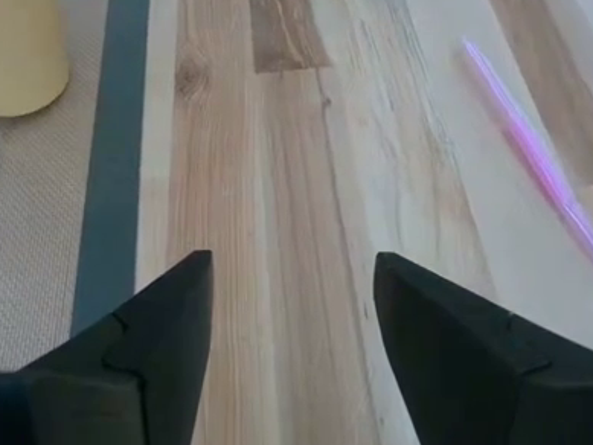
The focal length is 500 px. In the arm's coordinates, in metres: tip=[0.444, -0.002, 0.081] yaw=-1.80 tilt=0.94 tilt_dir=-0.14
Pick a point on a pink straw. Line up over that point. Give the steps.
Pink straw: at (566, 208)
Spot straight below the gripper: (306, 367)
Error right in the image ≈ 0.110 m
Error up in the image ≈ 0.061 m
Image right, in the arm's axes = (cos(yaw), sin(yaw)) = (cos(-1.80), sin(-1.80)) = (-0.227, -0.974)
Image up, in the arm's axes = (-sin(yaw), cos(yaw)) = (0.974, -0.227)
Move = error right × image right + error up × image up = 0.110 × (-0.227, -0.974) + 0.061 × (0.974, -0.227) = (0.034, -0.121) m
Goal = tip + move = (0.444, -0.002) + (0.034, -0.121) = (0.478, -0.123) m
Distance to move = √(0.034² + (-0.121)²) = 0.126 m
Lined up before the move (within 0.02 m)? 0.126 ≥ 0.02, so no
